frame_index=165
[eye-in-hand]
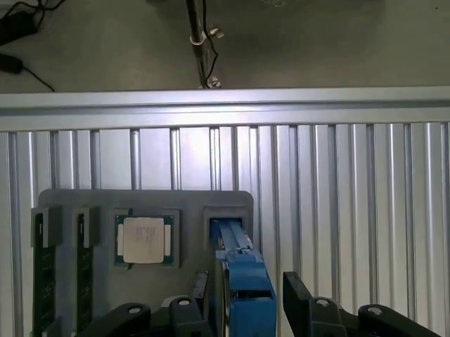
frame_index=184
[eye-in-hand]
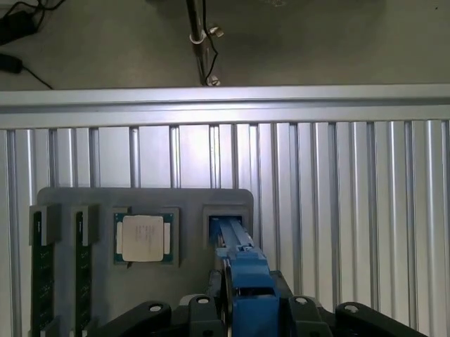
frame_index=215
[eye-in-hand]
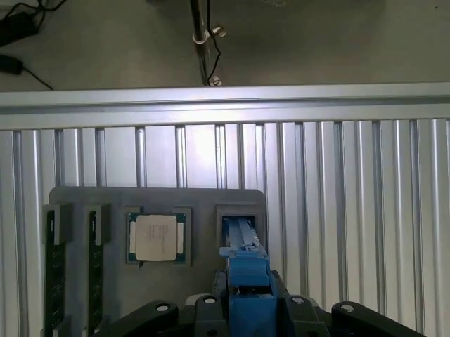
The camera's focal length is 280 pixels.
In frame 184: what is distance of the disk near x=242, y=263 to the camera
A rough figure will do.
5 inches
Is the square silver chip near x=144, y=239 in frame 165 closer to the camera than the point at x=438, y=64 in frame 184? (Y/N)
Y
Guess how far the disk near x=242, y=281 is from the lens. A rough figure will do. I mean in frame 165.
5 inches
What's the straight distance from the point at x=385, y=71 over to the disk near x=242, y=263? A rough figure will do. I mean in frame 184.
51 inches
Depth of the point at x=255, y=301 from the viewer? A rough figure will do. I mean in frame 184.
4 inches
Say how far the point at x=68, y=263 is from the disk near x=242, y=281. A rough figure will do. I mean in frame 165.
8 inches
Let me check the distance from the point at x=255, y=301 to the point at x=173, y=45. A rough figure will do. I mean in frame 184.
47 inches
